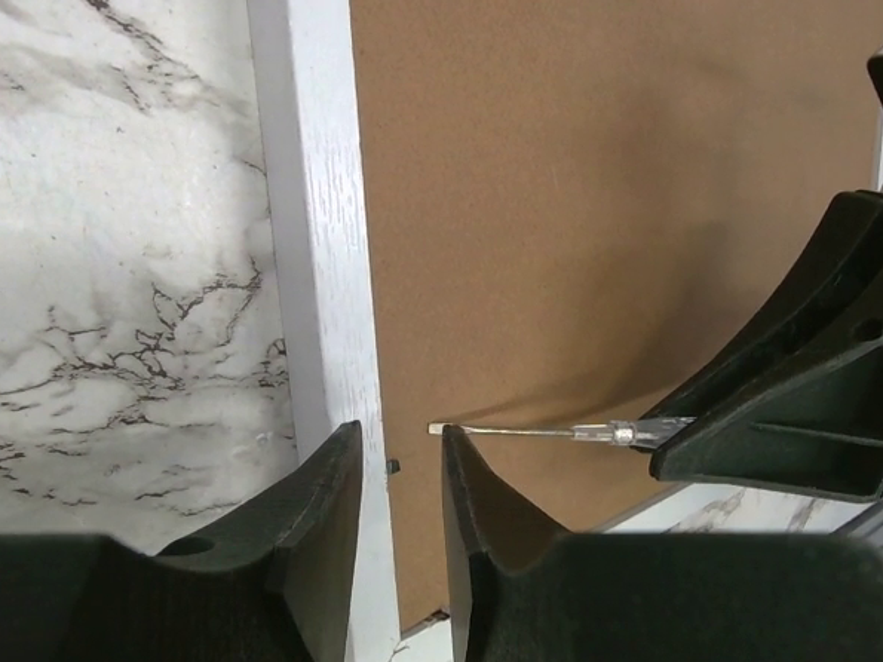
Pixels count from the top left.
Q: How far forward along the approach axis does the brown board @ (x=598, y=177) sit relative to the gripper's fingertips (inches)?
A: 5 inches
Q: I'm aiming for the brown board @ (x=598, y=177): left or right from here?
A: right
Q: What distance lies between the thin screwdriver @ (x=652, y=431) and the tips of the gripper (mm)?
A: 108 millimeters
